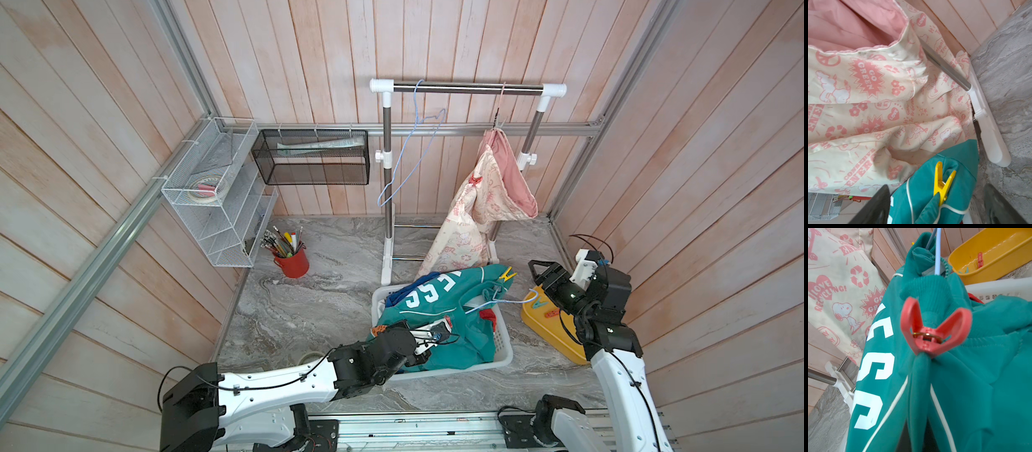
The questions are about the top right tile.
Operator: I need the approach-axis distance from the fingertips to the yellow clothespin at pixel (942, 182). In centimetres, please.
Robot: 6.8 centimetres
